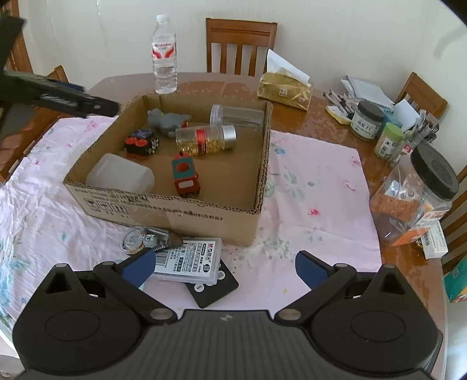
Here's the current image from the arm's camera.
To shove the white container at (x=114, y=172) toward the middle of the image, which side of it do you press on, left or right?
(1) right (2) left
=> 2
In which direction, left or right, would the white container at (x=114, y=172) travel across the frame if it were taken away from the middle?
(1) left (2) right
=> 1
